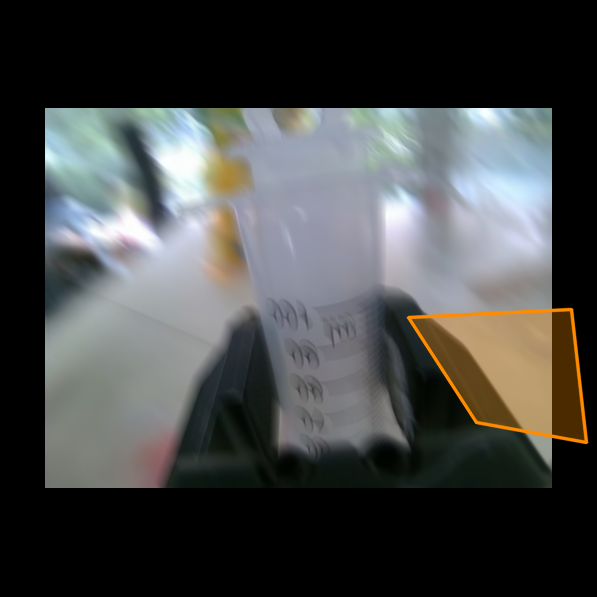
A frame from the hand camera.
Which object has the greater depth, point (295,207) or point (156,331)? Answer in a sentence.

I think point (156,331).

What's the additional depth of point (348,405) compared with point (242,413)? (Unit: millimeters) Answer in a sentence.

I'd say 21 millimeters.

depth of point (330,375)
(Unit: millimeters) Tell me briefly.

78 millimeters or so.

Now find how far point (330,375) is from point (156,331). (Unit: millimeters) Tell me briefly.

Looks like 387 millimeters.

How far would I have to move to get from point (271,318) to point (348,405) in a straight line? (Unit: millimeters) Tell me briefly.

Close to 31 millimeters.

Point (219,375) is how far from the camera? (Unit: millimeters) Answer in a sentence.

I'd estimate 66 millimeters.

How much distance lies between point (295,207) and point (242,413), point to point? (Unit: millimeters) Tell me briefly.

approx 43 millimeters

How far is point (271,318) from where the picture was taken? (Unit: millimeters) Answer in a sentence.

It's about 76 millimeters away.

